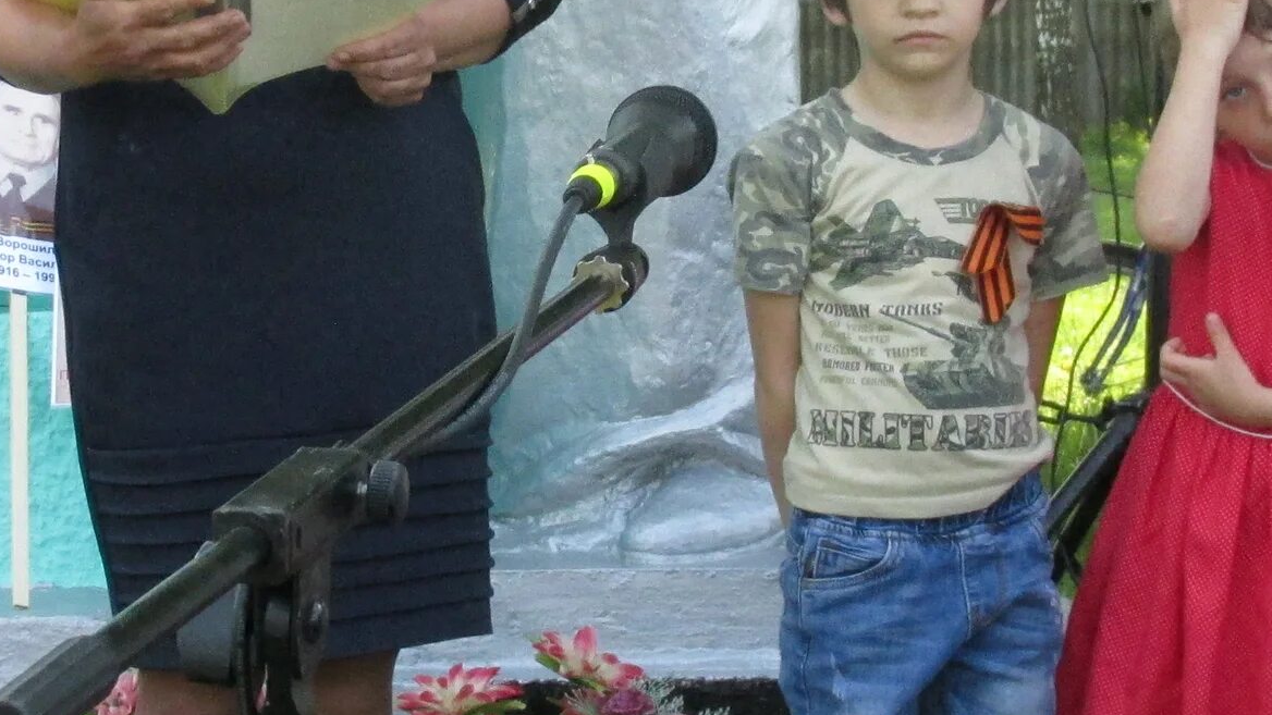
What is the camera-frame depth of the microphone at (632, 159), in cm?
229.3
